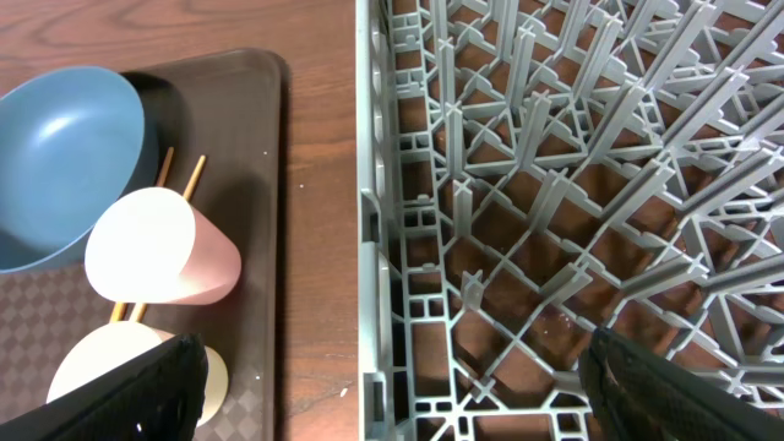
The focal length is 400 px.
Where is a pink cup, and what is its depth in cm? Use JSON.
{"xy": [162, 259], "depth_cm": 24.7}
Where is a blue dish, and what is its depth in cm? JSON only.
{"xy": [77, 136], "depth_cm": 40.1}
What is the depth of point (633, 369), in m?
0.076
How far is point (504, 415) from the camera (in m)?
0.256
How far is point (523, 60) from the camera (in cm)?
27.4
